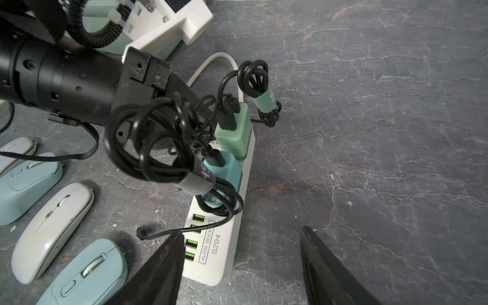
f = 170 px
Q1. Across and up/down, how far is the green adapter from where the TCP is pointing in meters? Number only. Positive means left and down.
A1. (+0.007, -0.027)

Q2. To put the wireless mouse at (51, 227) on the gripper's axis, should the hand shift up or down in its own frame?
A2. down

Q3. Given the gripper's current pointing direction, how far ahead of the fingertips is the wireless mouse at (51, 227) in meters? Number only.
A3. 0.081

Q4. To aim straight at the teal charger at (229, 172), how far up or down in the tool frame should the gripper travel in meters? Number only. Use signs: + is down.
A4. -0.010

